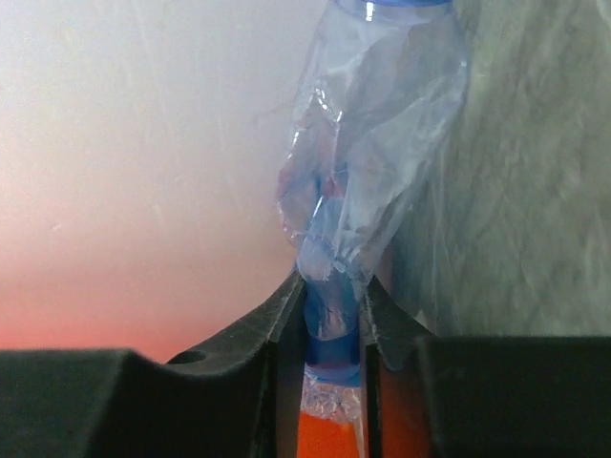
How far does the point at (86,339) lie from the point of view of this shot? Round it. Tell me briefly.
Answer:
32 centimeters from the camera.
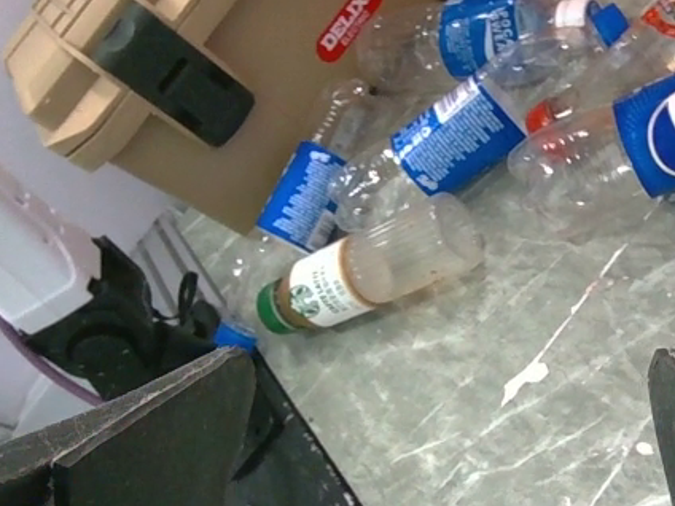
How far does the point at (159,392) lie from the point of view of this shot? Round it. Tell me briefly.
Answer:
12 centimeters from the camera.
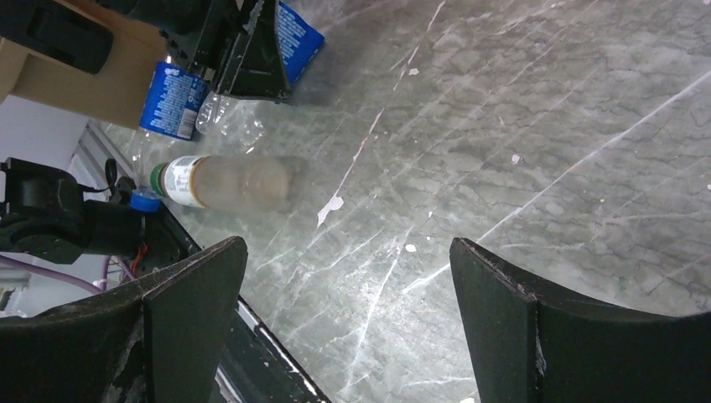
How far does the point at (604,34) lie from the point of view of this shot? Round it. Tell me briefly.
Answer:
23 centimeters from the camera.
